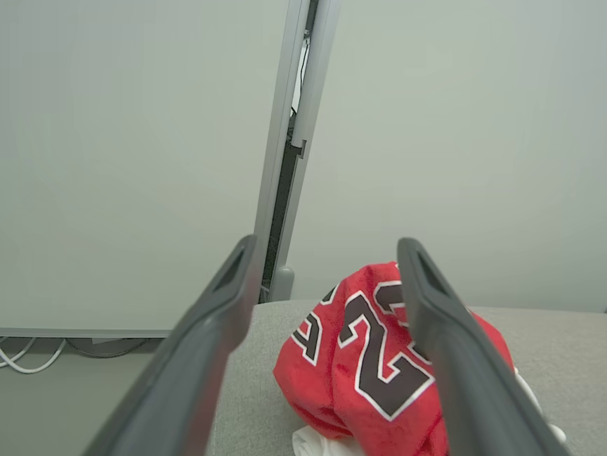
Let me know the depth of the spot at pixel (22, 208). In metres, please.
about 0.575 meters
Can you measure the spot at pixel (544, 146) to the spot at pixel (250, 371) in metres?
about 0.762 meters
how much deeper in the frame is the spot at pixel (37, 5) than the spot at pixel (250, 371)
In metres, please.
about 0.159 meters
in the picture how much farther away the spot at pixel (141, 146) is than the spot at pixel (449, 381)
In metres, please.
about 0.504 meters
